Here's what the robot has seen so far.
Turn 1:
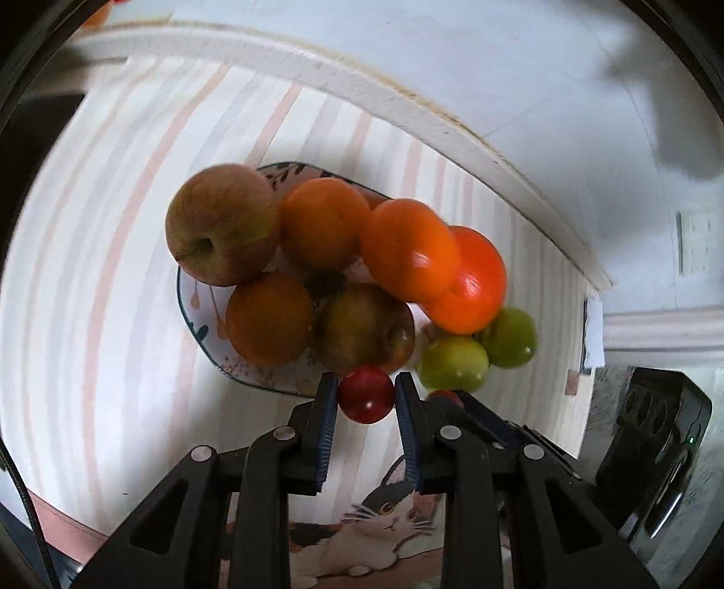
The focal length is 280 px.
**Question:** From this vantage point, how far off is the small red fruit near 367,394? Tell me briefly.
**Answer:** 11.1 cm from the camera.

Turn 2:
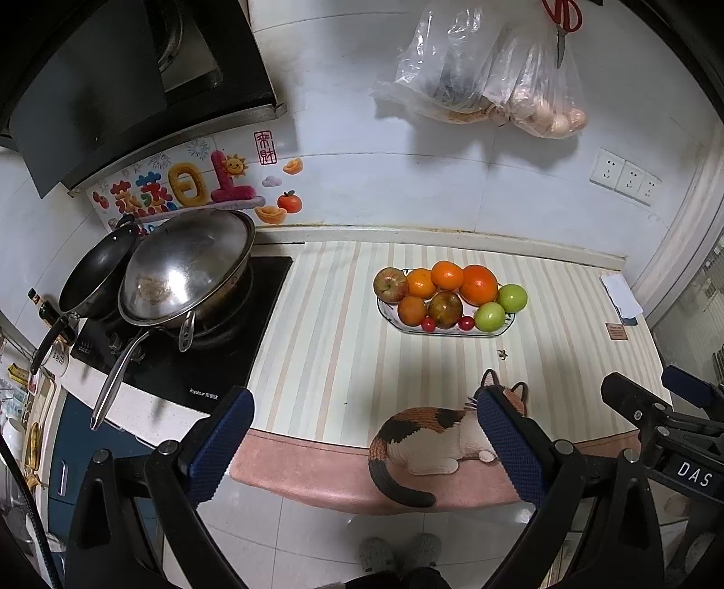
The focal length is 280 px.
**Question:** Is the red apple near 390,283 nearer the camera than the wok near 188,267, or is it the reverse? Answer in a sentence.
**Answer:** It looks like the wok is nearer.

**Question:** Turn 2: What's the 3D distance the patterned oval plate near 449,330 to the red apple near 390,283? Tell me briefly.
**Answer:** Roughly 13.9 cm.

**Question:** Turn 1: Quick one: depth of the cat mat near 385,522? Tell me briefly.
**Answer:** 21.8 cm from the camera.

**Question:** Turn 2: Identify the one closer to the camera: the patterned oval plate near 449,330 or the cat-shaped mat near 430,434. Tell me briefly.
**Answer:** The cat-shaped mat, by the look of it.

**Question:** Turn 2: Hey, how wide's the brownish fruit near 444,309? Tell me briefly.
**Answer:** 6.2 cm

